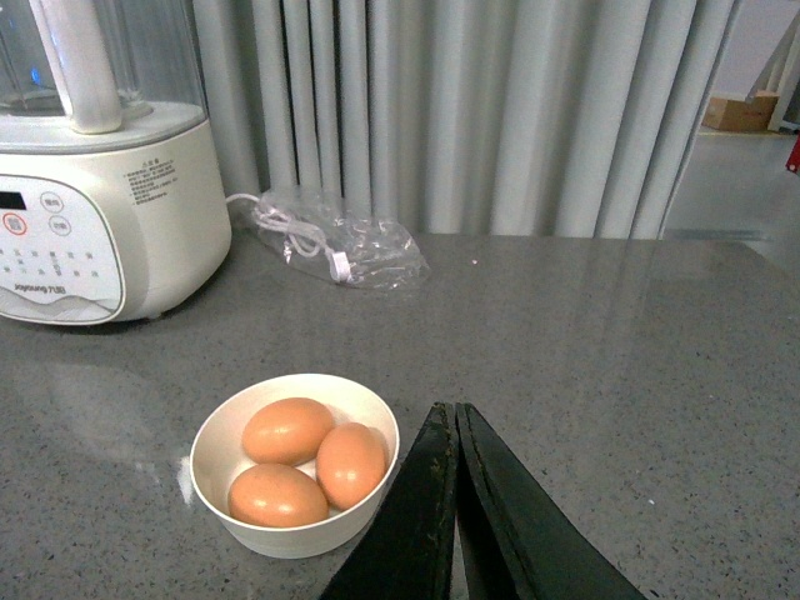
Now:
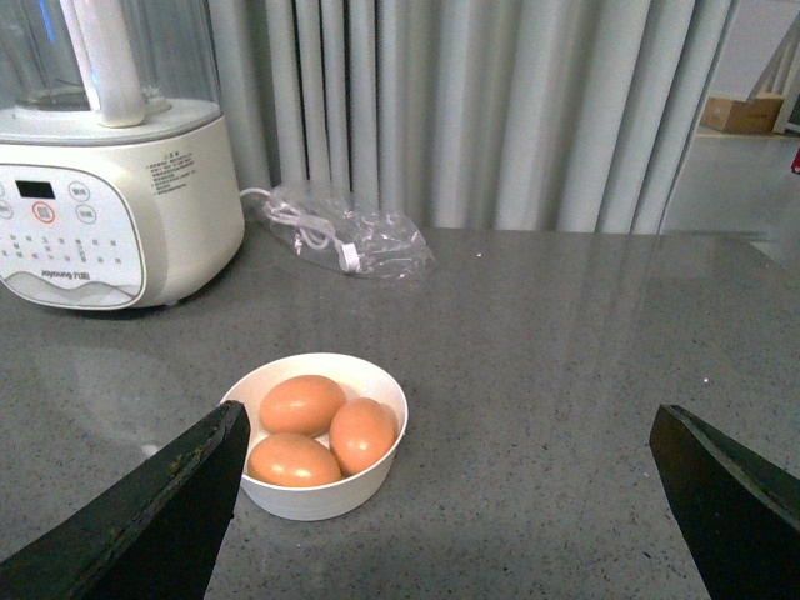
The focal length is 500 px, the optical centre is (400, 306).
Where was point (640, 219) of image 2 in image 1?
[640, 222]
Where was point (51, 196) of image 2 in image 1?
[22, 207]
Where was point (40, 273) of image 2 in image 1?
[13, 287]
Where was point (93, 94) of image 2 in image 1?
[66, 98]
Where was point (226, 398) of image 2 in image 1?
[207, 424]
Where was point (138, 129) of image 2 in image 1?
[114, 135]
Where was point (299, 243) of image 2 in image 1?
[288, 250]
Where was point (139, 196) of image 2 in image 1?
[116, 206]
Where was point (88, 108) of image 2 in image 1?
[62, 113]
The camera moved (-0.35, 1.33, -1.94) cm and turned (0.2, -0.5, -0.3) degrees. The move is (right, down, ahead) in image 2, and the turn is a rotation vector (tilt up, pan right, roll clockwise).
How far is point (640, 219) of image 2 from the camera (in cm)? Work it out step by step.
Match in image 1: (640, 222)
Lens distortion: small
Without the rotation = (640, 222) rotated by (-0.2, 0.5, 0.3) degrees = (646, 225)
Disparity in x = 646 - 640 = 6 px, too small to triangulate
Depth by eye ≈ 70.3 cm
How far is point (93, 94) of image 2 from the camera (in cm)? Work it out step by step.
Match in image 1: (66, 98)
Lens distortion: small
Without the rotation = (66, 98) rotated by (-0.2, 0.5, 0.3) degrees = (74, 100)
Disparity in x = 74 - 93 = -19 px
Pixels from centre = 74 - 400 = -326 px
Depth = (focal length · move right - pixels from centre · move ahead) / disparity = (500 · (-0.35) - (-326) · (-1.94)) / (-19) = (-175 - 632.44) / (-19) = -807.44 / (-19) = 42.5 cm
